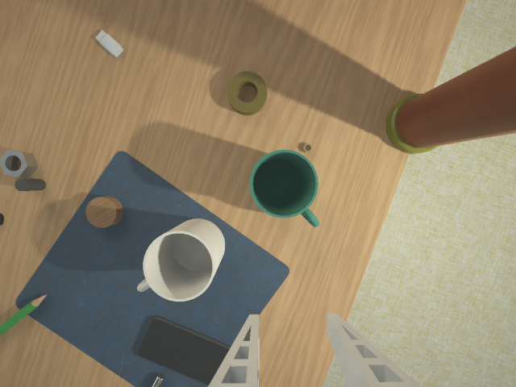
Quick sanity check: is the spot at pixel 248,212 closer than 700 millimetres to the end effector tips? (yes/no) Yes
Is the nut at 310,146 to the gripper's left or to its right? Right
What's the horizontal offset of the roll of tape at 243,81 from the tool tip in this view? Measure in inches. Left by 1.6 inches
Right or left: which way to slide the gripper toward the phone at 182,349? Left
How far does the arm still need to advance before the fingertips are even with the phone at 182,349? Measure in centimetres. Approx. 29.3 centimetres
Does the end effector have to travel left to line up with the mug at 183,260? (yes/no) Yes
